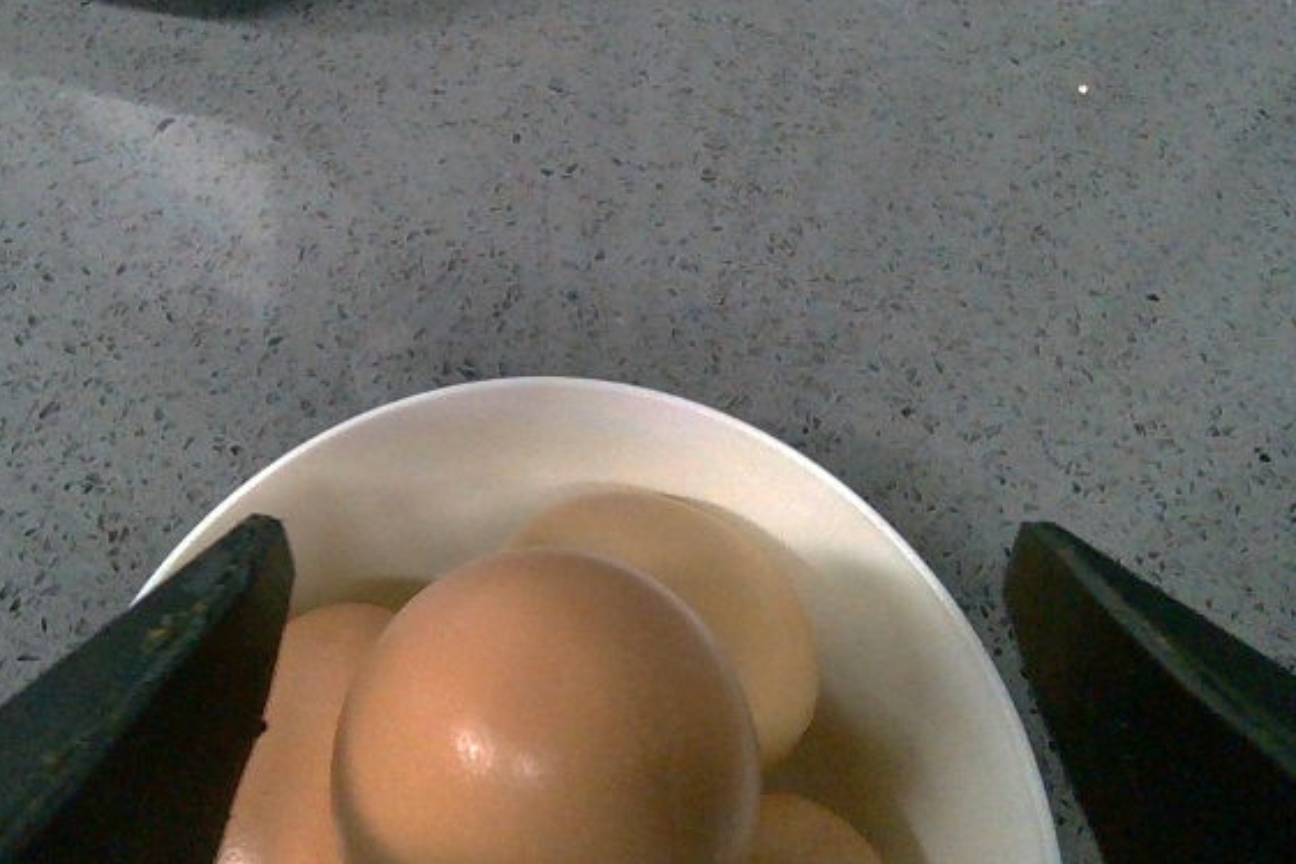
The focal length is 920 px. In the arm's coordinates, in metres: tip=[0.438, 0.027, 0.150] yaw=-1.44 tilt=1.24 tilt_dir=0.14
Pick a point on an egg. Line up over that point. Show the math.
Egg: at (548, 721)
Going straight down, the gripper lands at: (609, 752)
Error right in the image ≈ -0.008 m
Error up in the image ≈ -0.023 m, ignoring height (the point only appears above the landing spot because of the viewpoint)
Image right, in the arm's axes = (cos(yaw), sin(yaw)) = (cos(-1.44), sin(-1.44)) = (0.130, -0.991)
Image up, in the arm's axes = (-sin(yaw), cos(yaw)) = (0.991, 0.130)
Move = error right * image right + error up * image up = -0.008 * (0.130, -0.991) + (-0.023) * (0.991, 0.130) = (-0.024, 0.005) m
Target = tip + move = (0.438, 0.027) + (-0.024, 0.005) = (0.414, 0.032) m
Distance to move = sqrt((-0.024)^2 + 0.005^2) = 0.025 m
Already lined up (within 0.02 m)? 0.025 >= 0.02, so no
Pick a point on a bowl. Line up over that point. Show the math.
Bowl: at (414, 488)
Going straight down, the gripper lands at: (609, 752)
Error right in the image ≈ -0.030 m
Error up in the image ≈ 0.025 m
Image right, in the arm's axes = (cos(yaw), sin(yaw)) = (cos(-1.44), sin(-1.44)) = (0.130, -0.991)
Image up, in the arm's axes = (-sin(yaw), cos(yaw)) = (0.991, 0.130)
Move = error right * image right + error up * image up = -0.030 * (0.130, -0.991) + 0.025 * (0.991, 0.130) = (0.021, 0.033) m
Target = tip + move = (0.438, 0.027) + (0.021, 0.033) = (0.459, 0.060) m
Distance to move = sqrt(0.021^2 + 0.033^2) = 0.039 m
Already lined up (within 0.02 m)? 0.039 >= 0.02, so no
